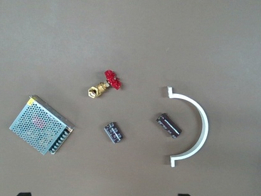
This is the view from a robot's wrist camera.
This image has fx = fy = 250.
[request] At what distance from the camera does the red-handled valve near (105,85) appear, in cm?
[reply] Around 58.1 centimetres.
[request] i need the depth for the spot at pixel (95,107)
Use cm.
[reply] I'd estimate 61.6 centimetres.
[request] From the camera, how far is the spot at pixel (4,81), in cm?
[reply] The camera is 61.2 centimetres from the spot at pixel (4,81).
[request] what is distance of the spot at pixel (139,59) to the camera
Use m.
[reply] That's 0.602 metres.
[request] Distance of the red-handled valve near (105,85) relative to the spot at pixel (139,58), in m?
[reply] 0.107 metres
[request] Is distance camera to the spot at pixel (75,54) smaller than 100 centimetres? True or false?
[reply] true
